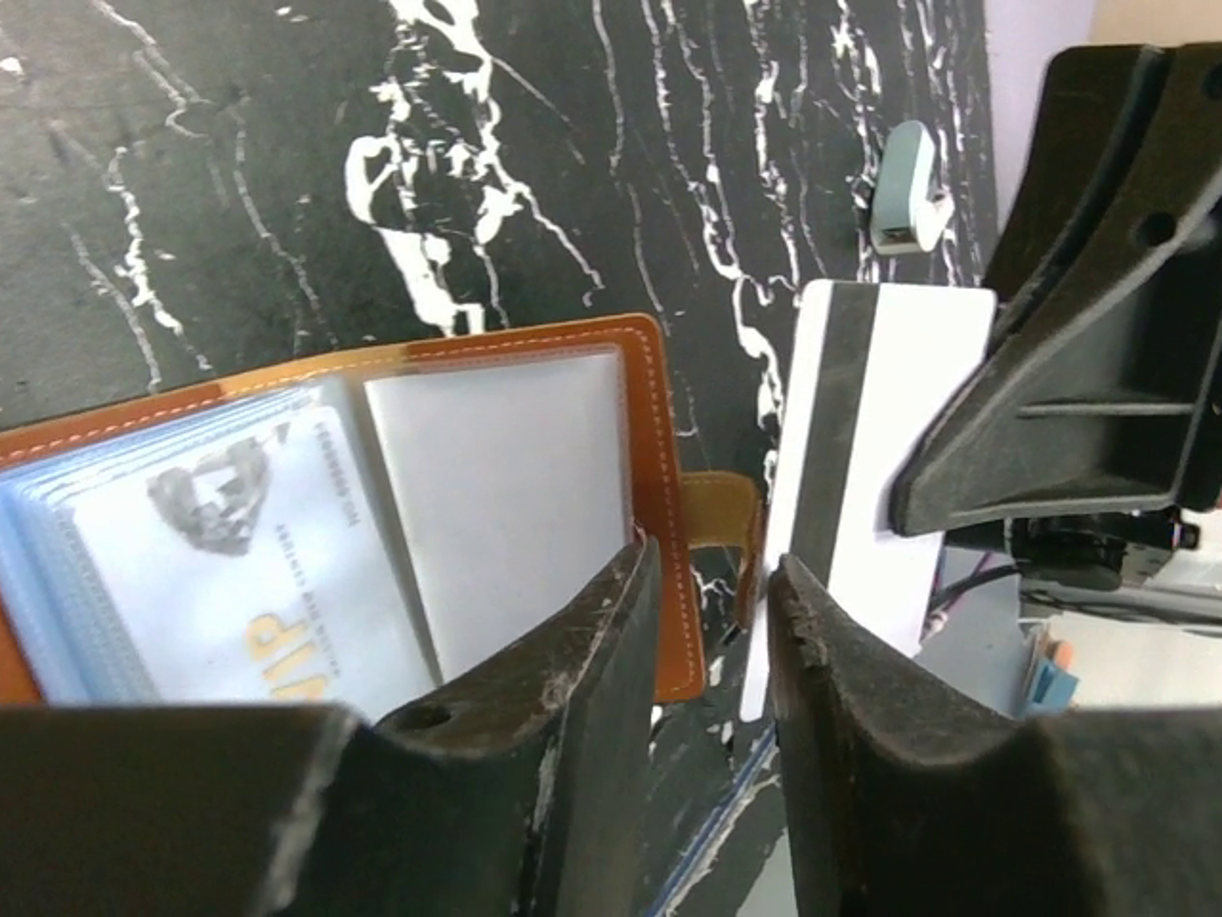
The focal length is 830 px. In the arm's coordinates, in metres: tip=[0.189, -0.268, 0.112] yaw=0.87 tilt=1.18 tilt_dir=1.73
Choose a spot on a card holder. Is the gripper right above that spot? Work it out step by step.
Card holder: at (495, 419)
Going straight down, the gripper lands at: (395, 519)
Error right in the picture ≈ 0.011 m
Error up in the picture ≈ 0.024 m
Picture right, in the arm's axes = (cos(yaw), sin(yaw)) = (cos(0.87), sin(0.87)) = (0.645, 0.764)
Picture up, in the arm's axes = (-sin(yaw), cos(yaw)) = (-0.764, 0.645)
Move = error right × picture right + error up × picture up = 0.011 × (0.645, 0.764) + 0.024 × (-0.764, 0.645) = (-0.011, 0.024) m
New position = tip + move = (0.189, -0.268) + (-0.011, 0.024) = (0.178, -0.244) m
Distance to move = √((-0.011)² + 0.024²) = 0.026 m
Lined up (within 0.02 m)? 0.026 ≥ 0.02, so no
